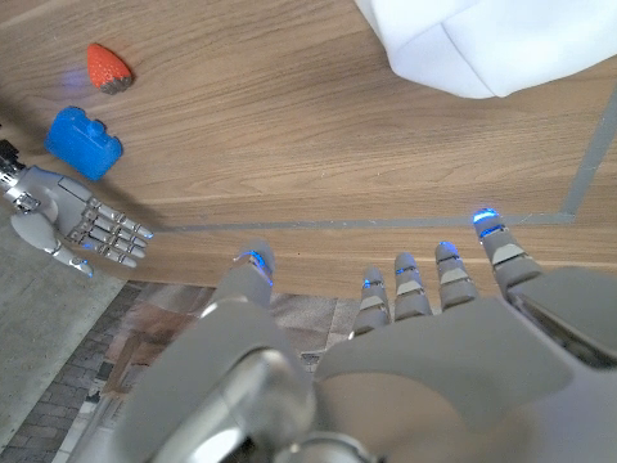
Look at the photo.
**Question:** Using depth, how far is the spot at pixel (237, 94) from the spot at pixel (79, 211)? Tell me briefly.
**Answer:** ~0.271 metres

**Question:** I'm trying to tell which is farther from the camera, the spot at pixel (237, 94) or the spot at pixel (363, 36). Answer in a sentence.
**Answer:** The more distant is the spot at pixel (237, 94).

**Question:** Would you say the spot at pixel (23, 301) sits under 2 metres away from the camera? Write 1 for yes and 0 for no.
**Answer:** 1

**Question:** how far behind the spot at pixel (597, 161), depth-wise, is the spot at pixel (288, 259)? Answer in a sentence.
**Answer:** The gap is 0.347 metres.

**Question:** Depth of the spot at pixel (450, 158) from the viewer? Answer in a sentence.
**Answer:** I'd estimate 0.343 metres.

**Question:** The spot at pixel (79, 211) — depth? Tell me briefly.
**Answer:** Roughly 0.429 metres from the viewpoint.

